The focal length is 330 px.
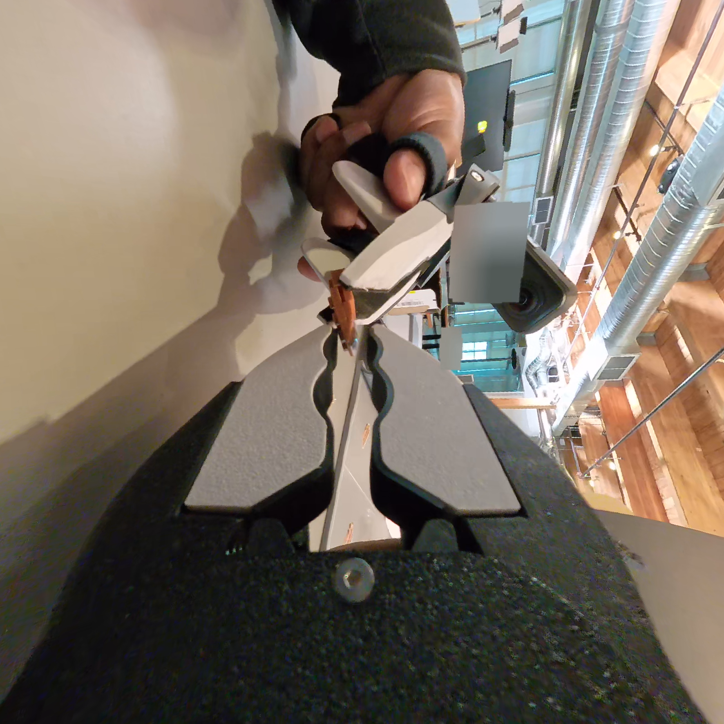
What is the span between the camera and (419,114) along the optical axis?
17.2cm

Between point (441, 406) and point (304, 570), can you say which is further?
point (441, 406)

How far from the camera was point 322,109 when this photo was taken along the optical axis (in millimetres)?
266

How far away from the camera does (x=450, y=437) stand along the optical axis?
0.080m

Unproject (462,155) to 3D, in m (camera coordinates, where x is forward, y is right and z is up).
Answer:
(3.354, 1.031, 2.123)

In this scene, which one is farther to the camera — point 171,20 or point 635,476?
point 635,476

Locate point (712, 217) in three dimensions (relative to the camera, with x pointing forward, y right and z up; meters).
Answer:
(2.494, 2.602, 1.076)

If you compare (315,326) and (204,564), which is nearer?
(204,564)

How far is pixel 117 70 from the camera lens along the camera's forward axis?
0.325 ft

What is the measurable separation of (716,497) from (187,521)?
528.9 centimetres

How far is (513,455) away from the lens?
0.250 feet

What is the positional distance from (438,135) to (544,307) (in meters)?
0.120

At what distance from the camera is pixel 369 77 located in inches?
7.45

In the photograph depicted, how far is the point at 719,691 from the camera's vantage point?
470 mm

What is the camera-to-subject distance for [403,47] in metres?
0.182

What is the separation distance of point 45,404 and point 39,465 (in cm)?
1.5

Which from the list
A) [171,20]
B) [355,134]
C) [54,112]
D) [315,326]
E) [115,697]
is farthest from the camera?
[315,326]

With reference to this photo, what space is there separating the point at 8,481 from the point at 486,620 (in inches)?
3.94

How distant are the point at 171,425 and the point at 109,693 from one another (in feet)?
0.279

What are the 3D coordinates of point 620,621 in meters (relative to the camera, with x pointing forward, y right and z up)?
(0.052, 0.039, -0.039)

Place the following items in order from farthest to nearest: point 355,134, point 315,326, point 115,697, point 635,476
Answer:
point 635,476 → point 315,326 → point 355,134 → point 115,697

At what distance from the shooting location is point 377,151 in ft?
0.561

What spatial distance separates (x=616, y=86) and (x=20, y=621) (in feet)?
18.875
